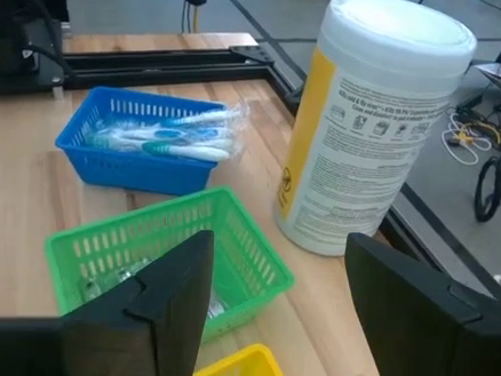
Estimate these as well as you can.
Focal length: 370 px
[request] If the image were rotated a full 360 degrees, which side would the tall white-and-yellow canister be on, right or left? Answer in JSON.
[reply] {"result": "right"}
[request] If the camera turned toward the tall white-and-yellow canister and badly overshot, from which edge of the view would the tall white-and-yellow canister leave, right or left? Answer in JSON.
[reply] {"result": "left"}
